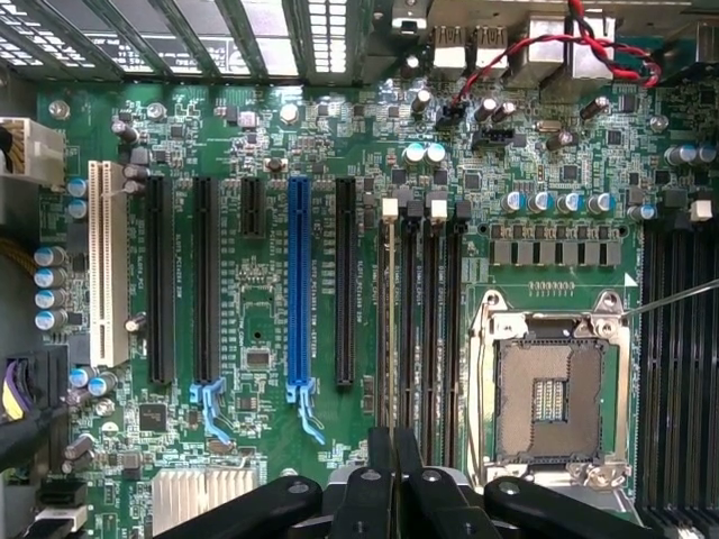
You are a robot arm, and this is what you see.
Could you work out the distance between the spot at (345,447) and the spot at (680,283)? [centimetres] 18
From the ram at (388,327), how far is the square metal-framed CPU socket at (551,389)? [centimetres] 8
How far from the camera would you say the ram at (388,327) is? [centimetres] 20
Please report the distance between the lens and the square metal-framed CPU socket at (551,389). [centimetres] 21
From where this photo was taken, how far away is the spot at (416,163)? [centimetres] 20
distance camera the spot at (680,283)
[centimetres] 21
